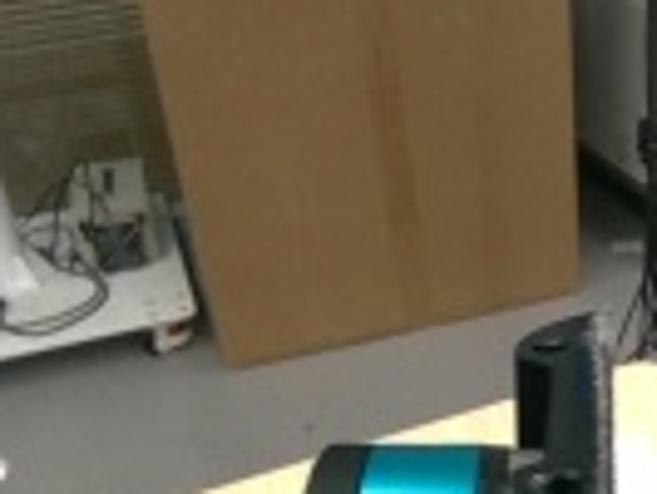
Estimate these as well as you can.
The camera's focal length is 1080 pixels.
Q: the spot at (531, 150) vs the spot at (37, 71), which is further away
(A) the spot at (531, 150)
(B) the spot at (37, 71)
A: (B)
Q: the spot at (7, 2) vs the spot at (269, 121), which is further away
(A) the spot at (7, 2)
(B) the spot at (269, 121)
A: (A)
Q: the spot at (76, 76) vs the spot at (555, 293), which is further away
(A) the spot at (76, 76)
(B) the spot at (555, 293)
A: (A)
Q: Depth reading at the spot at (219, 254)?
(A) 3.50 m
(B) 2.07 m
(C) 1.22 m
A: (B)
